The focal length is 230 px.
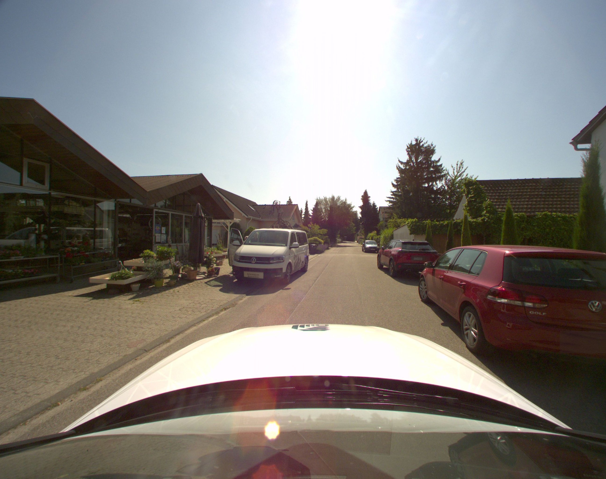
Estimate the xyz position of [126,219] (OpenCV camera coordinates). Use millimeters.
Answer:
(-9753, -974, 12257)

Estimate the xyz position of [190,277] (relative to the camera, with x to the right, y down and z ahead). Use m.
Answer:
(-3.90, 1.31, 7.58)

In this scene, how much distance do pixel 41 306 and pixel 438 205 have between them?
139 ft

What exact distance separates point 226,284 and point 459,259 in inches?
242

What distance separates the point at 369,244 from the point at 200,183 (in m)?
19.7

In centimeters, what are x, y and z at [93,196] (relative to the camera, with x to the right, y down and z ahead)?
(-770, -148, 816)

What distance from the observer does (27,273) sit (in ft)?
20.5

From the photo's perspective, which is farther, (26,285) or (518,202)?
(518,202)

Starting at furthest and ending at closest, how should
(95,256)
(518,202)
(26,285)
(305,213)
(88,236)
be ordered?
(305,213)
(518,202)
(88,236)
(95,256)
(26,285)

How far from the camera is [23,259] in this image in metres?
6.53

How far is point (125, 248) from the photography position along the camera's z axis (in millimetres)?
12543

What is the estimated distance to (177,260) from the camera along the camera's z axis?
8.35 metres

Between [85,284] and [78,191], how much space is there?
4.79m

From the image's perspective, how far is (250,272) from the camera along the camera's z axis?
23.5 ft

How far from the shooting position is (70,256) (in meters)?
7.09

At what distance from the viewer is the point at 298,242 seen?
326 inches

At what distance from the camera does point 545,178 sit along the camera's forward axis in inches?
574

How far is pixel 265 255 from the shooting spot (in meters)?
7.25

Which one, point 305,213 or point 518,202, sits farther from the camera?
point 305,213

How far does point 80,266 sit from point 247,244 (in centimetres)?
580

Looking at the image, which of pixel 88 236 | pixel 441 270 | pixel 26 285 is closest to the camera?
pixel 441 270

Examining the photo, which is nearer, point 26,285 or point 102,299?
point 102,299

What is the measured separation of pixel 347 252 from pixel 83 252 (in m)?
20.2
